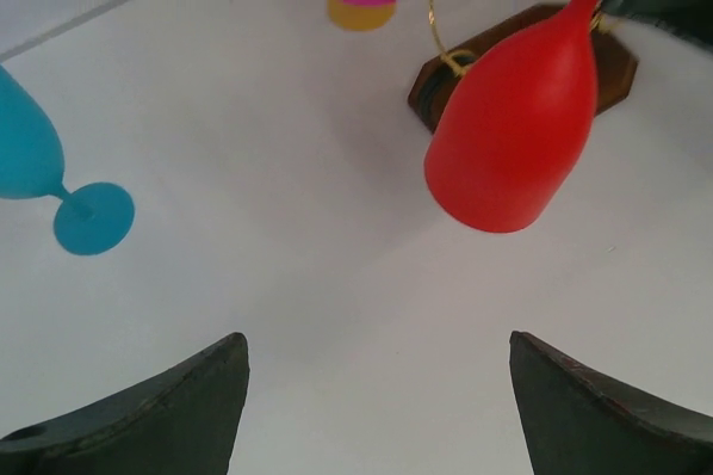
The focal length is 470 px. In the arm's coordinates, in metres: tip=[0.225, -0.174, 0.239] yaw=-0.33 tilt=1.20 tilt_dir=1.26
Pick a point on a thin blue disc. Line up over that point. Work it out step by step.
Thin blue disc: at (93, 220)
Going straight down, the gripper lands at: (395, 404)
Error right in the picture ≈ -0.276 m
Error up in the picture ≈ 0.165 m
Picture right, in the arm's axes = (cos(yaw), sin(yaw)) = (cos(-0.33), sin(-0.33)) = (0.946, -0.324)
Picture up, in the arm's axes = (-sin(yaw), cos(yaw)) = (0.324, 0.946)
Move = error right × picture right + error up × picture up = -0.276 × (0.946, -0.324) + 0.165 × (0.324, 0.946) = (-0.208, 0.246) m
Target = tip + move = (0.225, -0.174) + (-0.208, 0.246) = (0.017, 0.072) m
Distance to move = √((-0.208)² + 0.246²) = 0.322 m
Already lined up (within 0.02 m)? 0.322 ≥ 0.02, so no
